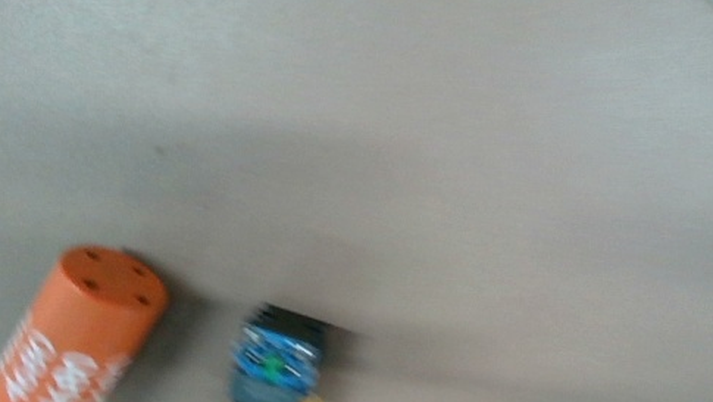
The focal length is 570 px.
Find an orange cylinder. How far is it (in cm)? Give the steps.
Pixel: (93, 314)
Edge pixels: (25, 316), (119, 375)
Size in pixels = √((119 - 25)² + (375 - 316)²) = 111 px
Physical size ≈ 4.5 cm
Distance = focal length × physical size / size in pixels = 570 × 4.5 / 111 = 23.1 cm
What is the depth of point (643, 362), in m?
0.268
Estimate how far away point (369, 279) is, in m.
0.265
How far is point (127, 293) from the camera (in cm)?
24.4
